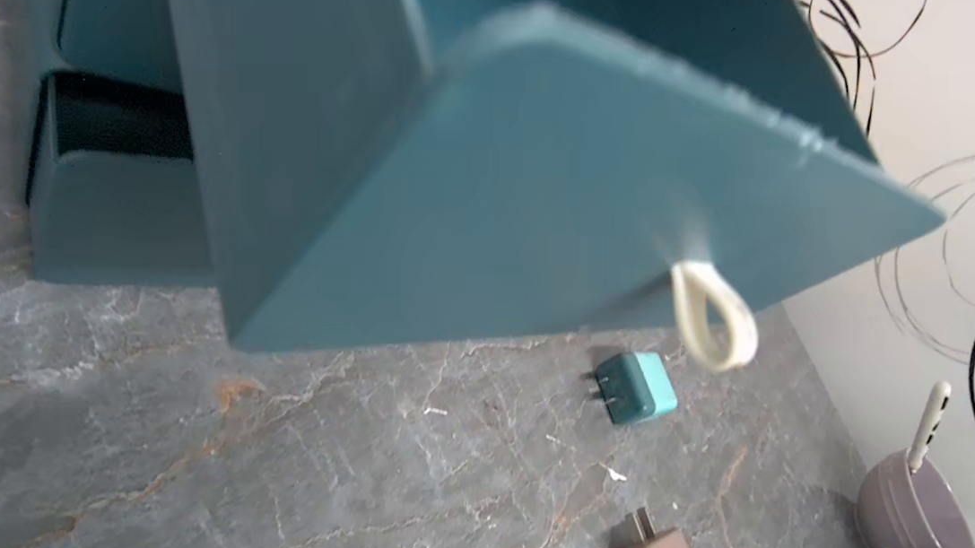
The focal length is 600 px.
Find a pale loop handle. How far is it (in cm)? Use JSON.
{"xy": [700, 286], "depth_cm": 12.8}
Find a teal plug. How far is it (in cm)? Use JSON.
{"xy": [634, 384], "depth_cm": 38.8}
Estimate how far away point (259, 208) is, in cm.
8.1
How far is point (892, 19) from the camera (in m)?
0.655
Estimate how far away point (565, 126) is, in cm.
6.4
